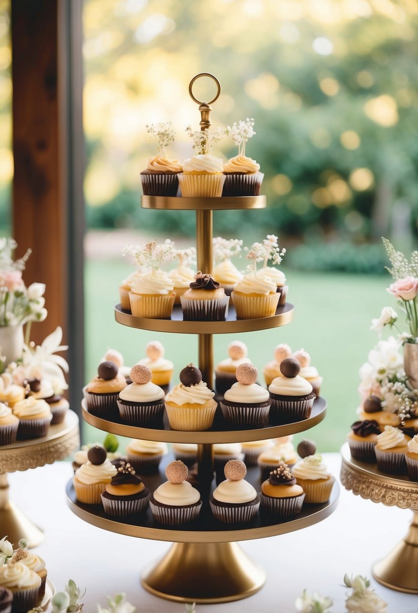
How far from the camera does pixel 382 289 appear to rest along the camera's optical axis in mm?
6047

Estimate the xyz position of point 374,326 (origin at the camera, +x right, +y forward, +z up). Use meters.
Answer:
(0.59, 2.58, -0.07)

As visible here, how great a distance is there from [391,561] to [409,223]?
398 centimetres

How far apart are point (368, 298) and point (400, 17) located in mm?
2220

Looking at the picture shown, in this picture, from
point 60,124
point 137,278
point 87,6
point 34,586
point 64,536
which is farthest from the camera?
point 87,6

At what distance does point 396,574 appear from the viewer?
2.42 meters

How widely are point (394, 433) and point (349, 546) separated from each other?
1.94ft

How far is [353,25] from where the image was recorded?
18.0 feet

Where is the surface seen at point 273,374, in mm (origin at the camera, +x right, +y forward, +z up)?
(231, 2596, -245)

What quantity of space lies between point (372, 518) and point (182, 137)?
3.45 meters

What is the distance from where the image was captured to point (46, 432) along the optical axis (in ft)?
8.70

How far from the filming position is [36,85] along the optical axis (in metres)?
3.49

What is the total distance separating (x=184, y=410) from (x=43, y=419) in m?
0.70

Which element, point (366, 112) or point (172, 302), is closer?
point (172, 302)

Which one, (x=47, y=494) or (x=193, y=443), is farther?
(x=47, y=494)

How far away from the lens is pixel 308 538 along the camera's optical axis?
276cm

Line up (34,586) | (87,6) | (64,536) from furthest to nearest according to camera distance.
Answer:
1. (87,6)
2. (64,536)
3. (34,586)

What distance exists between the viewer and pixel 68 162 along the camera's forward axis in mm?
3689

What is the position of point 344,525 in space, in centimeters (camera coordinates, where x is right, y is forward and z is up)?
(53, 286, -87)

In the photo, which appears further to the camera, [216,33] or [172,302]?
[216,33]

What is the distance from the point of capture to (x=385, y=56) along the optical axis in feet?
18.3

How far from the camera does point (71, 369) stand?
389 cm

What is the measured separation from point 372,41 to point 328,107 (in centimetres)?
58
